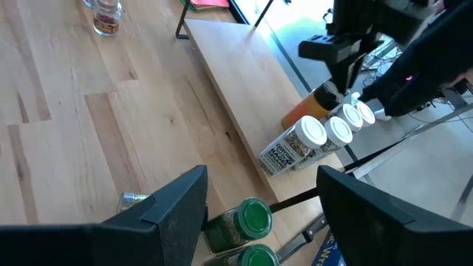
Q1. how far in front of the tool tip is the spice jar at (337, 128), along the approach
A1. 0.232 m

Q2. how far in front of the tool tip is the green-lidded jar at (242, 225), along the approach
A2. 0.106 m

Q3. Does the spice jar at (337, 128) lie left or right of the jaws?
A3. right

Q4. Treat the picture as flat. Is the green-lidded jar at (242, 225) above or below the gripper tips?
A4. below

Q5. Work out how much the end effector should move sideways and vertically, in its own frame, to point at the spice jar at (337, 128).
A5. right 0.129 m, down 0.059 m

